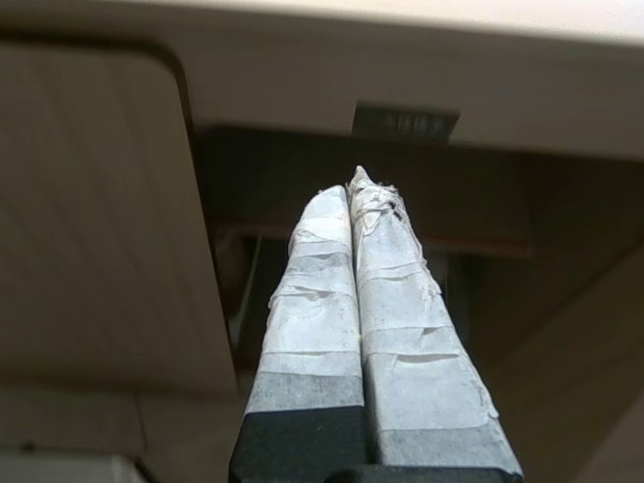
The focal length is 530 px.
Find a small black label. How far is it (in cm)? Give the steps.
Pixel: (404, 123)
Endpoints: (353, 120), (453, 129)
Size in pixels = √((453 − 353)² + (129 − 120)²) = 100 px
Real size ≈ 6.9 cm
Depth = focal length × real size / size in pixels = 530 × 6.9 / 100 = 36.6 cm
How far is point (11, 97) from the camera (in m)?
0.34
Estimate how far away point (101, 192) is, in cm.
43.8
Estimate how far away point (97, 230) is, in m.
0.49
